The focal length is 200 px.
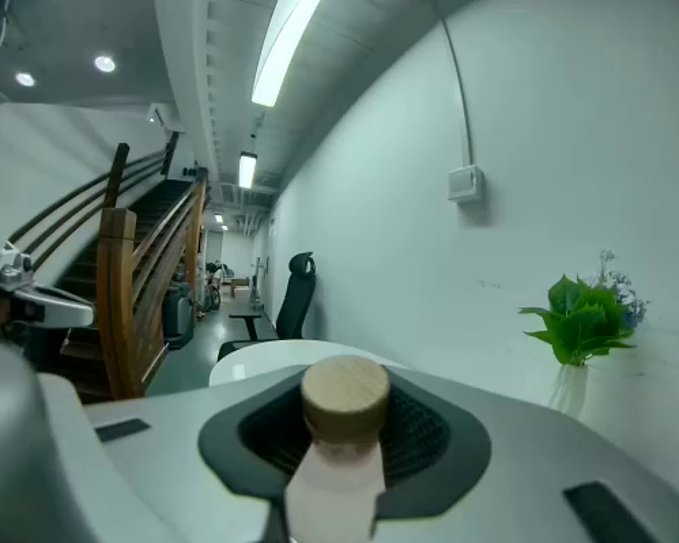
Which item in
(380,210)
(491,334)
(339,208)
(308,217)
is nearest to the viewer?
(491,334)

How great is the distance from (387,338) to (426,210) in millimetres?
505

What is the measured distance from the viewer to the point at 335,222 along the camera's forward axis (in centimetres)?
129.2

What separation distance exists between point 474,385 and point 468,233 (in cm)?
41.7

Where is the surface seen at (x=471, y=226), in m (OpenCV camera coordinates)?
(0.358, -0.124, 0.487)

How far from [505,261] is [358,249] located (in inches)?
27.26

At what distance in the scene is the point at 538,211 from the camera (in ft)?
1.074

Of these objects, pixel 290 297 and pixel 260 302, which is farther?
pixel 260 302

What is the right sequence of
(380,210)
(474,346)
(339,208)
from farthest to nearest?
(339,208), (380,210), (474,346)

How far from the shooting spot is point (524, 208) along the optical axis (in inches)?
13.98

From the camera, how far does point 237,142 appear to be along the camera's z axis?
2.410m

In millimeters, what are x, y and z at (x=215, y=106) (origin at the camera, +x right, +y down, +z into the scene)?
(-1355, -1750, 1667)

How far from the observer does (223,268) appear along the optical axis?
4.093 m

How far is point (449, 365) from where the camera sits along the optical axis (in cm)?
51.5

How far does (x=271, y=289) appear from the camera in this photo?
11.549 feet

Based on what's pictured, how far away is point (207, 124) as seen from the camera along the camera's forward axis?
1.857 metres

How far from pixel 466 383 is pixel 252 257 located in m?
4.510

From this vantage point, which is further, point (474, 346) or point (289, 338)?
point (289, 338)

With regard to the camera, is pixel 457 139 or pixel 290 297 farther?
pixel 290 297

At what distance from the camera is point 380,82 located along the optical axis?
88.8cm

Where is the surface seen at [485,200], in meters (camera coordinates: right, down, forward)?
(0.380, -0.188, 0.447)

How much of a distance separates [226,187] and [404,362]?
172.98 inches

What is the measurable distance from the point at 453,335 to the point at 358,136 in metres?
1.154
